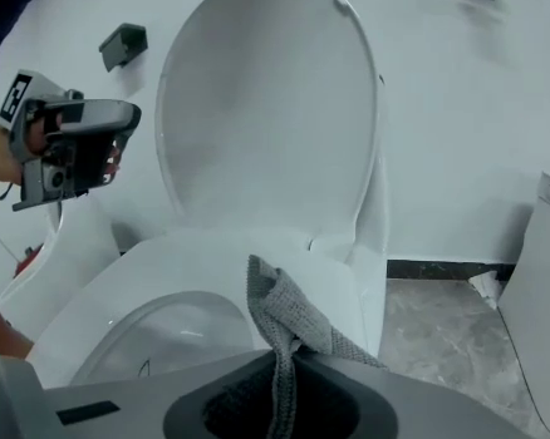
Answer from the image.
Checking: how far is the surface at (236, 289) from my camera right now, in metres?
0.197 m or so.
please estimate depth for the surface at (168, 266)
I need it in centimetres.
24.2 cm, roughly.
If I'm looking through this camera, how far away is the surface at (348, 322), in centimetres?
It's 10.8 cm away.
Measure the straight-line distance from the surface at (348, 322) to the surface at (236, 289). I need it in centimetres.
I get 12.8 cm.
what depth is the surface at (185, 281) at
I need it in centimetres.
It's roughly 22.9 cm from the lens.
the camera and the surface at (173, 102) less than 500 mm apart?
yes
